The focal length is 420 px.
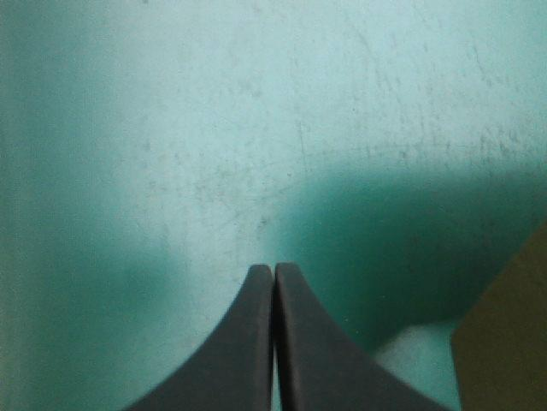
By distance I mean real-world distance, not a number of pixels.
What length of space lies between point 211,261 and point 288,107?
10.6 centimetres

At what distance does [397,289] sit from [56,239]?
0.666 ft

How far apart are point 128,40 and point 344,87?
13.8 centimetres

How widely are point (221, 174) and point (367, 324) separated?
0.427ft

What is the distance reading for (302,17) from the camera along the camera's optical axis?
10.99 inches

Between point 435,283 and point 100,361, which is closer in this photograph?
point 100,361

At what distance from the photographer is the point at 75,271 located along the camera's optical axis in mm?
213

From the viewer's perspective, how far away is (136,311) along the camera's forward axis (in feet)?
0.721

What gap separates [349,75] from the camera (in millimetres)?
286

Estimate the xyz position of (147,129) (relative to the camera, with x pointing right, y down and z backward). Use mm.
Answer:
(-68, -30, -234)

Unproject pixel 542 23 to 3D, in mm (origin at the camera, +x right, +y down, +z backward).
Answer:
(230, -136, -360)

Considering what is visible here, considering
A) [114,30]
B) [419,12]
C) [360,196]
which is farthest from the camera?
[419,12]

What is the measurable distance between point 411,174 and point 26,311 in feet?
0.790

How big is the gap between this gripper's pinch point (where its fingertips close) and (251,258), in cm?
12.6

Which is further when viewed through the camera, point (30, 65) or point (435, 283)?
point (435, 283)

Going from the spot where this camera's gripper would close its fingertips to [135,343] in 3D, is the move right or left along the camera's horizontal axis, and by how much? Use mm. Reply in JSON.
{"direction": "left", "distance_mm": 70}

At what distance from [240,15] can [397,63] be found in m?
0.117

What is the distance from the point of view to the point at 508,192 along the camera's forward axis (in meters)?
0.320

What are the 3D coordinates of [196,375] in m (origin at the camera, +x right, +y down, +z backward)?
(-0.012, 0.030, -0.068)

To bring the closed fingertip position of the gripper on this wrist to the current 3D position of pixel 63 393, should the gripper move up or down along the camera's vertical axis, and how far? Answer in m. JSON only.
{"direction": "down", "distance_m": 0.068}

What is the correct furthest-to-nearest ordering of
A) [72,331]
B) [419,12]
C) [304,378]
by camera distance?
[419,12]
[72,331]
[304,378]

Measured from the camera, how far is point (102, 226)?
220 millimetres

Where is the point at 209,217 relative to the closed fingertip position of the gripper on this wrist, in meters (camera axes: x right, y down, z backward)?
(-0.036, -0.013, -0.120)

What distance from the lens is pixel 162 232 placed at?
230 mm

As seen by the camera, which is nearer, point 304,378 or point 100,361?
point 304,378

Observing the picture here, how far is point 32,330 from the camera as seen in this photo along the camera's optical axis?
8.00 inches

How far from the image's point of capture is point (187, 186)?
0.238 meters
